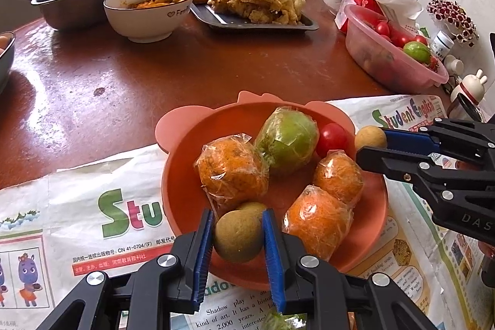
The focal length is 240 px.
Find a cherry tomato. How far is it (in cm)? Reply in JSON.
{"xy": [334, 138], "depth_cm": 16.3}
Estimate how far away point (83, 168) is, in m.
0.144
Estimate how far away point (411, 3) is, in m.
0.286
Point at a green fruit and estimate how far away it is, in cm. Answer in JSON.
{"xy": [287, 139], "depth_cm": 14.4}
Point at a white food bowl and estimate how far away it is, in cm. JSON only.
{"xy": [140, 25], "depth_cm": 21.5}
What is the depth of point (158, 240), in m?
0.131
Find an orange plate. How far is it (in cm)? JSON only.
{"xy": [189, 127], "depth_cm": 15.2}
